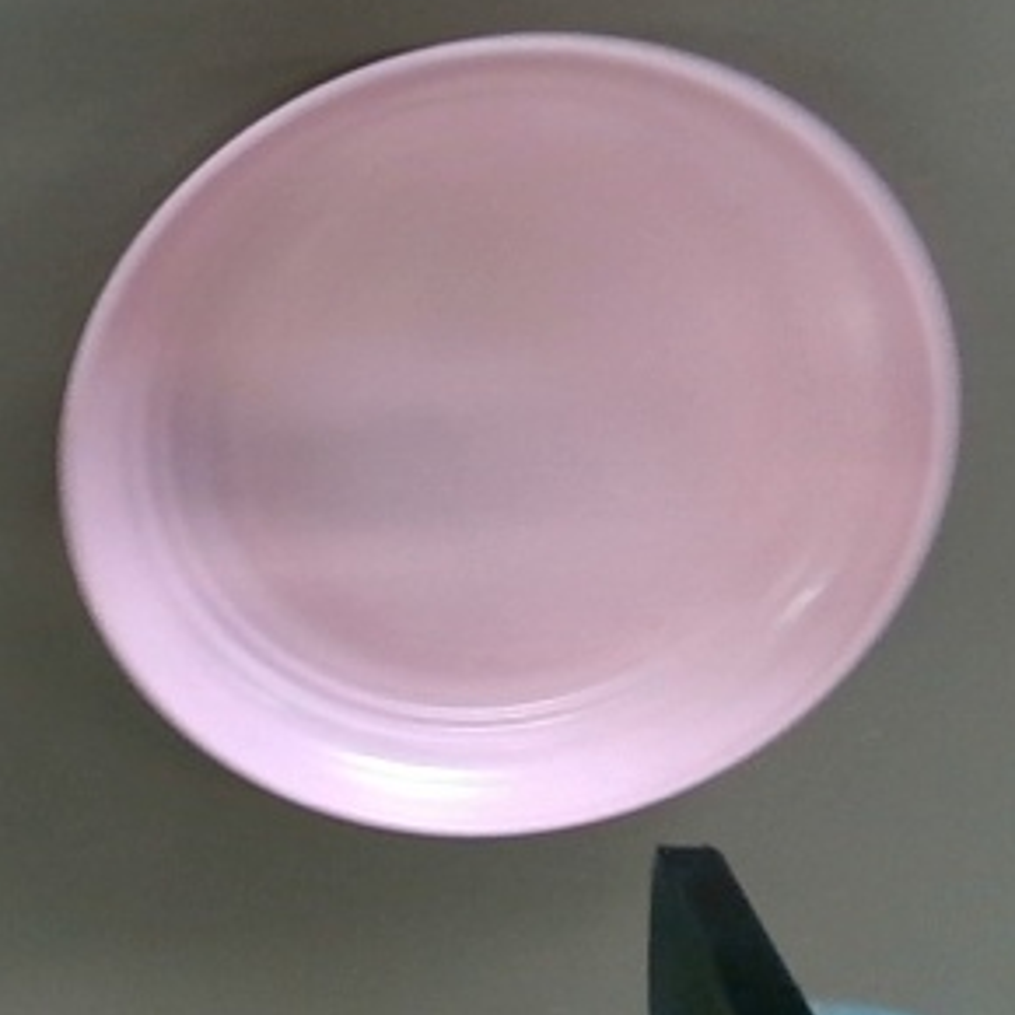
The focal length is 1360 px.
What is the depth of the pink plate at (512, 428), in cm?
30.1
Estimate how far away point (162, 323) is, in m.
0.300
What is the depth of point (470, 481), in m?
0.327
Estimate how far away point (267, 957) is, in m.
0.382
